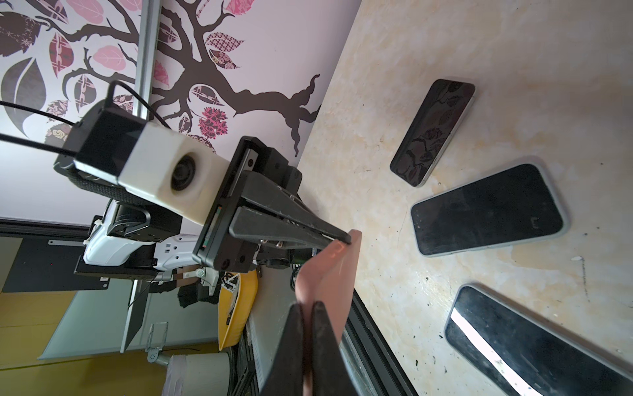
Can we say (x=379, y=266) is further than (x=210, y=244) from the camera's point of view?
Yes

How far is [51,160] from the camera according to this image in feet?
1.79

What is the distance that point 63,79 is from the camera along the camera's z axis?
1.614 feet

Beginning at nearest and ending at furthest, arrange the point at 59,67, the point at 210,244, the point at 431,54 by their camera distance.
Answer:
the point at 210,244
the point at 431,54
the point at 59,67

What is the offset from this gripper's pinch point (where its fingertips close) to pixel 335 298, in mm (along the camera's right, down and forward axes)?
(16, 4, 22)

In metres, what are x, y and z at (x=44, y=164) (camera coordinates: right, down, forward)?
(-0.645, -0.053, 0.543)

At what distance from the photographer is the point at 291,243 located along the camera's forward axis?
16.4 cm

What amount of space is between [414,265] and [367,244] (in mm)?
96

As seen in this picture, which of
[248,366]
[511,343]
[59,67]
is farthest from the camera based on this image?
[248,366]

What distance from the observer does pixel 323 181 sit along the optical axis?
57.0 cm

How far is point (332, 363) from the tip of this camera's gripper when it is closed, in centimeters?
3.3

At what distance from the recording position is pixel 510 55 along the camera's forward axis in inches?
10.57

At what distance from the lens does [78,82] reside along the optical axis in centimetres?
50.3

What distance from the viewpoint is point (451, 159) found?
308mm

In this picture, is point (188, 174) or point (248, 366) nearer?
point (188, 174)

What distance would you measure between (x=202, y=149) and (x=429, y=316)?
330mm

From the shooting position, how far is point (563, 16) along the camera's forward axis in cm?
23.4

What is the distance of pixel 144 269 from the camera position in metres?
0.42

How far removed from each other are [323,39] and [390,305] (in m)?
0.65

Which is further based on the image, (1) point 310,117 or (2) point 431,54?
(1) point 310,117

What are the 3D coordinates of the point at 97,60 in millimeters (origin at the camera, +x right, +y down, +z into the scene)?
(-472, -268, 497)

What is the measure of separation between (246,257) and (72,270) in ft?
2.91

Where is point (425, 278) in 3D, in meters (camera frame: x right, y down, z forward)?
(0.164, 0.117, 0.307)

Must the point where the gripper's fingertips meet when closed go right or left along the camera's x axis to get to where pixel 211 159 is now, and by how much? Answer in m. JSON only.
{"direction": "left", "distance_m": 0.067}

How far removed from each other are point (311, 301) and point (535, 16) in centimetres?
38.3

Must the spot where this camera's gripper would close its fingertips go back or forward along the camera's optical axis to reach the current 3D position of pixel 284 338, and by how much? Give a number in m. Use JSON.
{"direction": "back", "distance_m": 0.020}

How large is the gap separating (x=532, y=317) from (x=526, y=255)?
0.05 m
